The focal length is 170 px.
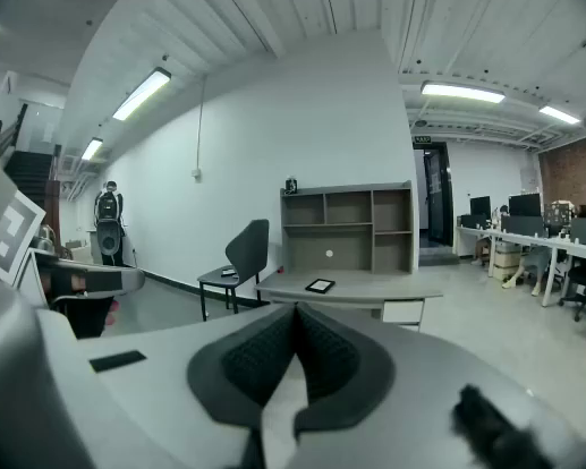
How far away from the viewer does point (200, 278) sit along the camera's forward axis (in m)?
1.144

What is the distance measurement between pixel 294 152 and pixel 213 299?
5.421 ft

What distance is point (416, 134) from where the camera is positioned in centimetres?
262.8

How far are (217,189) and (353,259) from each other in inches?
53.15

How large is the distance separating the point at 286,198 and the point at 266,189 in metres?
0.207

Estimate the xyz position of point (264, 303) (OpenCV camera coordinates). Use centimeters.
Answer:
(-24.9, 60.5, 145.3)

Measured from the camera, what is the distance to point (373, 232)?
101.2 centimetres

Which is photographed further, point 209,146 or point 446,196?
point 446,196

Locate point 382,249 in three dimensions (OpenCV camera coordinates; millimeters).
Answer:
(629, 115, 1120)

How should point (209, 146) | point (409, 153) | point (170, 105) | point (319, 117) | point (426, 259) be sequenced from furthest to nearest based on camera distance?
point (426, 259) → point (170, 105) → point (209, 146) → point (319, 117) → point (409, 153)

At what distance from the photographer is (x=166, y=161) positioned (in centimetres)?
176.1

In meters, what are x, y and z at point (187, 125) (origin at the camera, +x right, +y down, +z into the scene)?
(-1.261, -1.267, 1.600)

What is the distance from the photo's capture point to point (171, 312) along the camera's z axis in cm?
138.1

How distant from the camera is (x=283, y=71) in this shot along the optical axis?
117.8 centimetres

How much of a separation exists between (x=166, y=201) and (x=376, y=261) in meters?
2.335

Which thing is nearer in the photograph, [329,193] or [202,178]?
[329,193]

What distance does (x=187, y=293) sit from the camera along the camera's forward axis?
177.8cm

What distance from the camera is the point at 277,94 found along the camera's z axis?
1226 millimetres

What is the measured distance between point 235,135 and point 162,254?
1.742 metres

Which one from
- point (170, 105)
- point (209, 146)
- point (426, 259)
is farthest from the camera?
point (426, 259)

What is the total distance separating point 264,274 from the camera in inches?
56.87

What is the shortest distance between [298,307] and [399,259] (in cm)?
123.7
